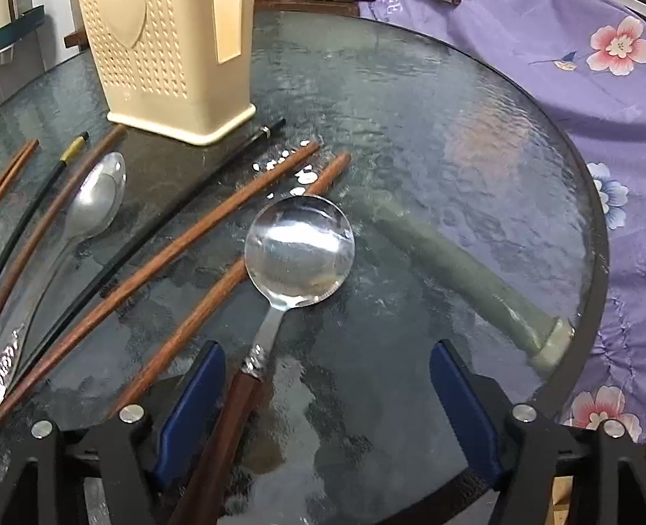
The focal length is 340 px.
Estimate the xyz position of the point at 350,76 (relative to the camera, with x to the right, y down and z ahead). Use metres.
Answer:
(0.028, -0.190, 0.313)

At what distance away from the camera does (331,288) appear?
5.66 inches

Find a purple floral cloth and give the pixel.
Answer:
(632, 161)

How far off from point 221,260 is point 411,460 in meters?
0.121

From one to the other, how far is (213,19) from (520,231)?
0.749 ft

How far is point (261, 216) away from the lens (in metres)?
0.145

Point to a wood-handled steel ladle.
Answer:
(296, 250)

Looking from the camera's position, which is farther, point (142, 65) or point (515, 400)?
point (142, 65)

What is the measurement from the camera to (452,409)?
89mm

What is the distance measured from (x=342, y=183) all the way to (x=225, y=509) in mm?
176

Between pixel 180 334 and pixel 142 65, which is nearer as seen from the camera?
pixel 180 334

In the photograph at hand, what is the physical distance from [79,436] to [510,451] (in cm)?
10.5

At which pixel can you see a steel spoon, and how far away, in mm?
(96,200), 157 mm

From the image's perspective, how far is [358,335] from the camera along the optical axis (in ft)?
0.460

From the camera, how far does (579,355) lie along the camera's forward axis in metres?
0.133

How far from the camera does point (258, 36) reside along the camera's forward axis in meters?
0.407

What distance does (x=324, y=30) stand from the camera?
1.456ft

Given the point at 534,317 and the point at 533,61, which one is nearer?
the point at 534,317

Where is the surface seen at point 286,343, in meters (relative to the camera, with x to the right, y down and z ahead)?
(-0.015, 0.033, 0.136)

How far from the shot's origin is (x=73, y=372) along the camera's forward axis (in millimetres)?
116
